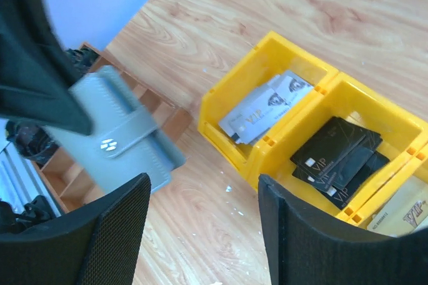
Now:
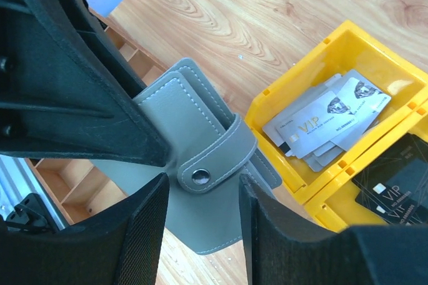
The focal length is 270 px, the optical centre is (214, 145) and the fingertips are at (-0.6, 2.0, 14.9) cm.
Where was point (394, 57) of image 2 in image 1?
[305, 55]
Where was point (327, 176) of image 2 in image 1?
[256, 150]
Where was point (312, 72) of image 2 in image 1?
[255, 75]
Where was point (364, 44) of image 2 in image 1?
[285, 48]
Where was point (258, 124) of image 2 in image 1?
[213, 120]
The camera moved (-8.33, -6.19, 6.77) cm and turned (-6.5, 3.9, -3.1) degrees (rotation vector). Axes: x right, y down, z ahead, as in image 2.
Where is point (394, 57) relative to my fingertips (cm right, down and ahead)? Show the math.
In image 1: (305, 55)
Lens distortion: small
Corrected for the turn = (305, 55) rotated by (6.5, -3.9, 3.1) degrees = (294, 27)
Disparity in x = 294 − 394 = -100 px
Pixels from centre = 294 − 214 = 80 px
Depth = (focal length × move right − pixels from centre × move ahead) ÷ disparity = (270 × (-8.33) − 80 × 6.77) ÷ (-100) = (-2249.1 − 541.6) ÷ (-100) = -2790.7 ÷ (-100) = 27.9 cm
Right of the camera ≈ 18.8 cm
Down from the camera ≈ -9.2 cm
From the fingertips = (right, down, depth) − fingertips = (18.8, -9.2, 27.9) − (-0.6, 2.0, 14.9) = (19.4, -11.2, 13.0) cm
Would the fingertips close on that exact spot? no
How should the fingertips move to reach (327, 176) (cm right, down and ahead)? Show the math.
In image 1: (256, 150)
Lens distortion: small
Corrected for the turn = (256, 150) rotated by (6.5, -3.9, 3.1) degrees = (238, 121)
Disparity in x = 238 − 327 = -89 px
Pixels from centre = 238 − 214 = 24 px
Depth = (focal length × move right − pixels from centre × move ahead) ÷ disparity = (270 × (-8.33) − 24 × 6.77) ÷ (-89) = (-2249.1 − 162.48) ÷ (-89) = -2411.58 ÷ (-89) = 27.1 cm
Right of the camera = (x − centre x) × depth ÷ focal length = (327 − 214) × 27.1 ÷ 270 = 11.3 cm
Down from the camera = (y − centre y) × depth ÷ focal length = (176 − 145) × 27.1 ÷ 270 = 3.1 cm
From the fingertips = (right, down, depth) − fingertips = (11.3, 3.1, 27.1) − (-0.6, 2.0, 14.9) = (11.9, 1.1, 12.2) cm
Would the fingertips close on that exact spot? no
